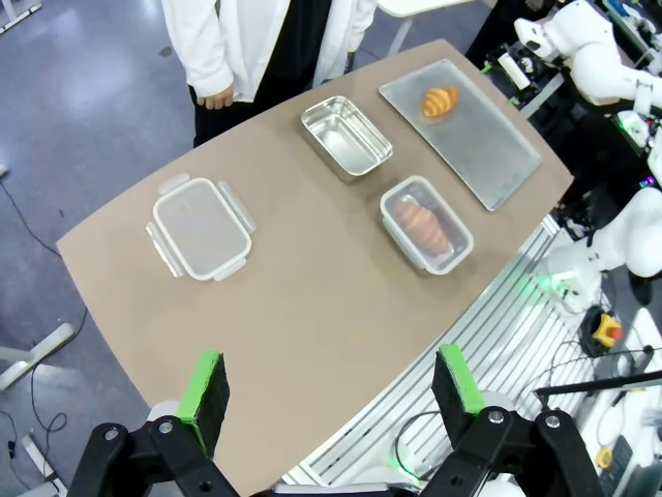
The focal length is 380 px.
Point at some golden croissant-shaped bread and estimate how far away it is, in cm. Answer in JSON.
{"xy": [440, 100], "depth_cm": 85.6}
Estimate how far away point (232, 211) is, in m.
0.687
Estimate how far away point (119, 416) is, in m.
1.283
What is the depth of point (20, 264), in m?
1.331
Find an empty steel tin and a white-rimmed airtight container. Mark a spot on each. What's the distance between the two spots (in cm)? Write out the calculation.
Empty steel tin: at (347, 138), depth ≈ 80.2 cm
White-rimmed airtight container: at (455, 252), depth ≈ 74.3 cm
Offset in the image plane ≈ 33.4 cm
Depth offset = 80.2 - 74.3 = 5.9 cm
Straight-line distance = √(offset in the image plane² + depth offset²) = √(33.4² + 5.9²) = 33.9 cm
